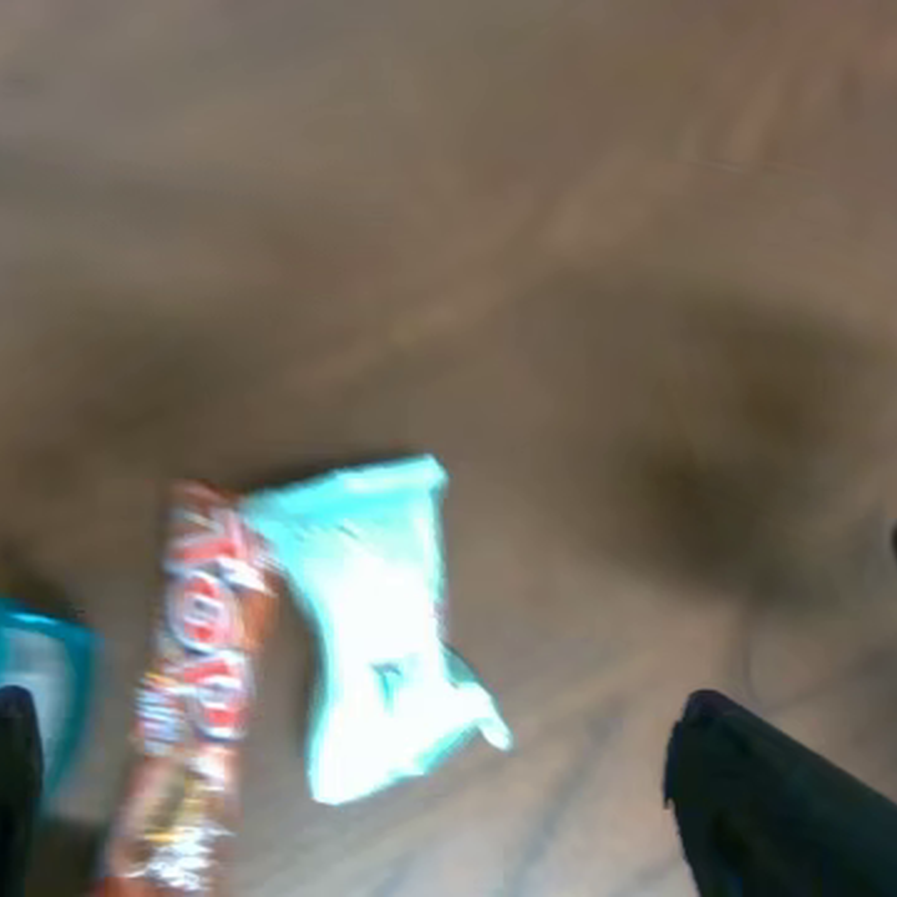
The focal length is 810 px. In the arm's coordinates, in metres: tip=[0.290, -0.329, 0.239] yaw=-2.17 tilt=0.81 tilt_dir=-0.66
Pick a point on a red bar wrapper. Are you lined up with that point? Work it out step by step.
Red bar wrapper: pixel (190, 711)
Going straight down, the gripper lands at: (299, 744)
Offset right in the picture: about -0.044 m
Offset up in the picture: about 0.013 m
Picture right, in the arm's axes = (cos(yaw), sin(yaw)) = (cos(-2.17), sin(-2.17)) = (-0.564, -0.826)
Picture up, in the arm's axes = (-sin(yaw), cos(yaw)) = (0.826, -0.564)
Move = offset right * picture right + offset up * picture up = -0.044 * (-0.564, -0.826) + 0.013 * (0.826, -0.564) = (0.036, 0.029) m
Target = tip + move = (0.290, -0.329) + (0.036, 0.029) = (0.326, -0.300) m
Distance to move = sqrt(0.036^2 + 0.029^2) = 0.046 m
Lined up (within 0.02 m)? 0.046 >= 0.02, so no
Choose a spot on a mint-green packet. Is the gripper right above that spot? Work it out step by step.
Mint-green packet: pixel (370, 624)
Going straight down, the gripper lands at: (299, 744)
Offset right in the picture: about 0.026 m
Offset up in the picture: about 0.046 m
Picture right, in the arm's axes = (cos(yaw), sin(yaw)) = (cos(-2.17), sin(-2.17)) = (-0.564, -0.826)
Picture up, in the arm's axes = (-sin(yaw), cos(yaw)) = (0.826, -0.564)
Move = offset right * picture right + offset up * picture up = 0.026 * (-0.564, -0.826) + 0.046 * (0.826, -0.564) = (0.023, -0.047) m
Target = tip + move = (0.290, -0.329) + (0.023, -0.047) = (0.313, -0.376) m
Distance to move = sqrt(0.023^2 + (-0.047)^2) = 0.052 m
Lined up (within 0.02 m)? 0.052 >= 0.02, so no
